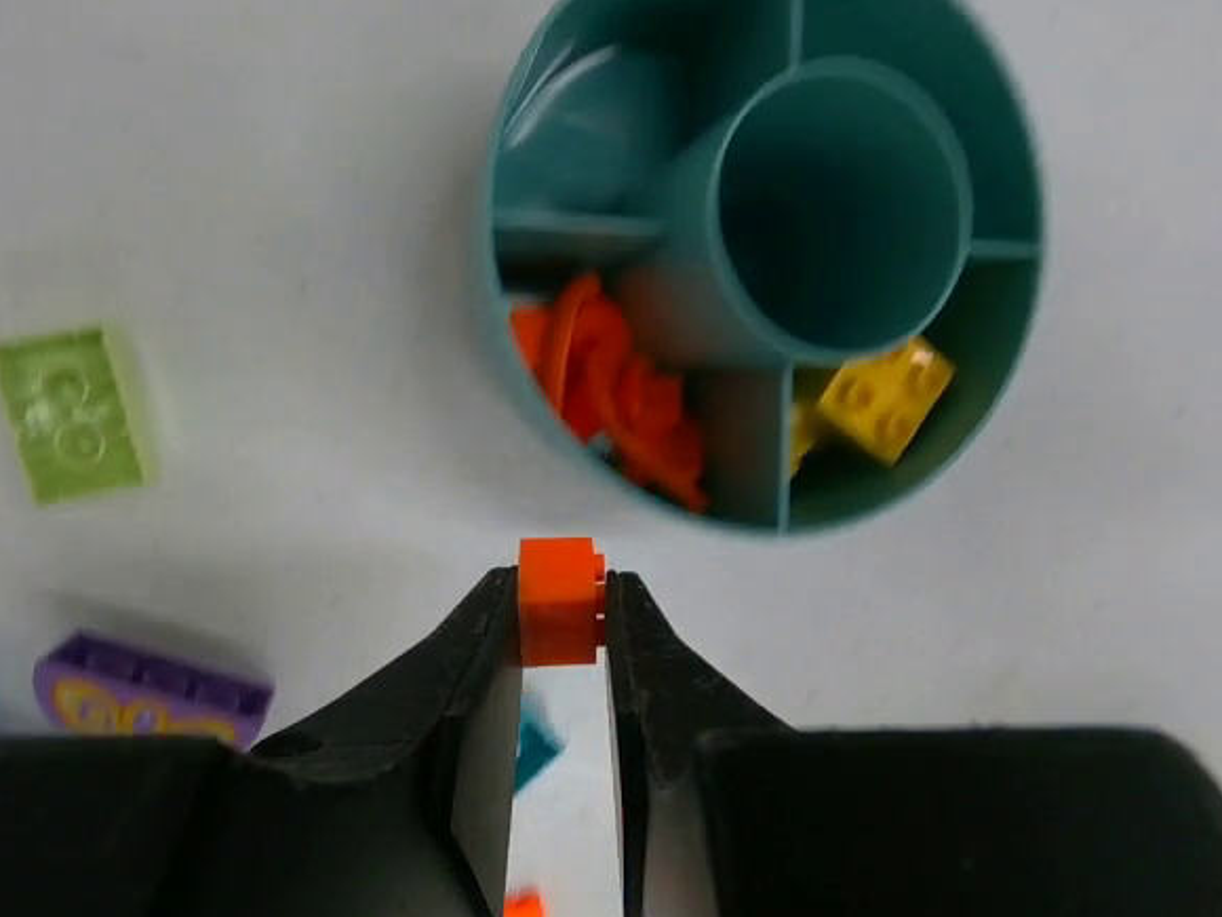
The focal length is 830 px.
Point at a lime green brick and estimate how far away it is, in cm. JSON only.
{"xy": [74, 418], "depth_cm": 23.2}
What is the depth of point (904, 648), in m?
0.329
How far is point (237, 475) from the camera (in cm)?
26.2
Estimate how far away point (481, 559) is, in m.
0.284
